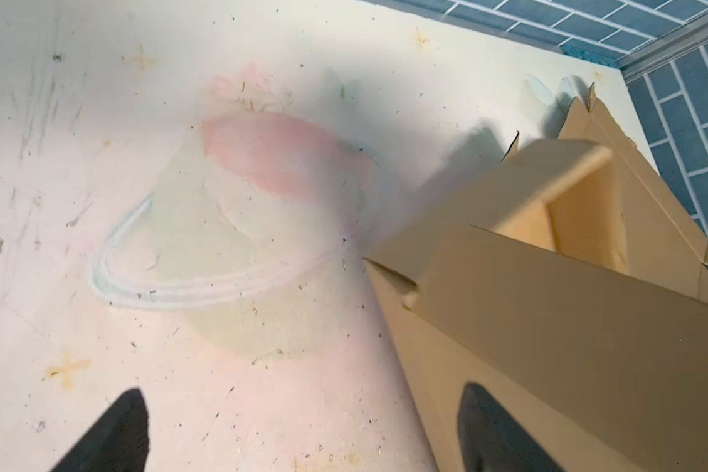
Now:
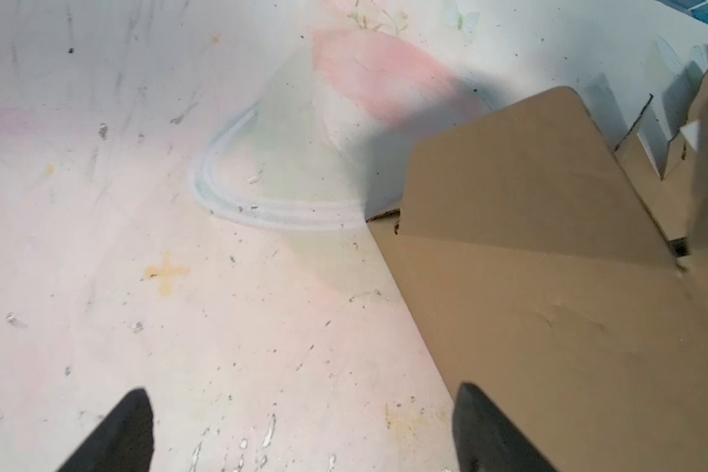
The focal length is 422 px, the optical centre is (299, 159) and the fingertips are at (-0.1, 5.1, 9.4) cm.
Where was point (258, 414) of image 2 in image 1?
out of view
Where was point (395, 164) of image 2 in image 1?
[290, 229]
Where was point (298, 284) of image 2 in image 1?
[200, 357]
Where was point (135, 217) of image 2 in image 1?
[33, 321]
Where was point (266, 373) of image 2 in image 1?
[172, 448]
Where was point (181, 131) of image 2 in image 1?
[77, 232]
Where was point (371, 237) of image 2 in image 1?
[270, 300]
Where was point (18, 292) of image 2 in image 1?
out of view
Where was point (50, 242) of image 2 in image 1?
out of view
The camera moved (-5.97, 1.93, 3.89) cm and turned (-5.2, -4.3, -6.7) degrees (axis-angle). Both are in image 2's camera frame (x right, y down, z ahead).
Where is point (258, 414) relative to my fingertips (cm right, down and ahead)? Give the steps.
In image 1: out of view, so can't triangulate
Depth by eye: about 25.1 cm
Right of the camera: about -2.4 cm
Down from the camera: about 14.1 cm
From the fingertips = (right, down, depth) - fingertips = (-2.4, 14.1, 25.1) - (-0.1, 5.1, 9.4) = (-2.3, 9.0, 15.7) cm
Between the fingers? no
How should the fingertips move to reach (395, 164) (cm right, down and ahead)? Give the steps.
In image 1: (290, 229)
Lens distortion: small
Corrected for the turn = (290, 229) rotated by (5.2, 4.3, 6.7) degrees = (316, 191)
Disparity in x = 316 - 395 = -79 px
Pixels from centre = 316 - 299 = 17 px
Depth = (focal length * move right - pixels from centre * move ahead) / disparity = (422 * (-5.97) - 17 * 3.89) / (-79) = (-2519.34 - 66.13) / (-79) = -2585.47 / (-79) = 32.7 cm
Right of the camera = (x - centre x) * depth / focal length = (395 - 299) * 32.7 / 422 = 7.4 cm
Down from the camera = (y - centre y) * depth / focal length = (164 - 159) * 32.7 / 422 = 0.4 cm
From the fingertips = (right, down, depth) - fingertips = (7.4, 0.4, 32.7) - (-0.1, 5.1, 9.4) = (7.5, -4.7, 23.3) cm
Between the fingers? no
